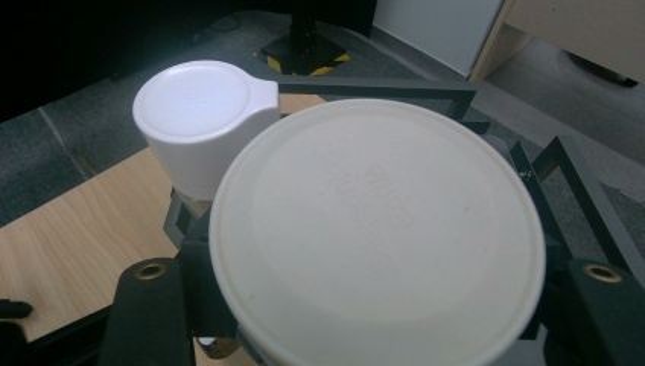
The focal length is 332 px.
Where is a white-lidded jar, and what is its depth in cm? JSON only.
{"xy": [376, 229], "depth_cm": 7.1}
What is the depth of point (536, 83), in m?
1.641
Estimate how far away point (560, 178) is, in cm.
127.6
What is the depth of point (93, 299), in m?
0.339
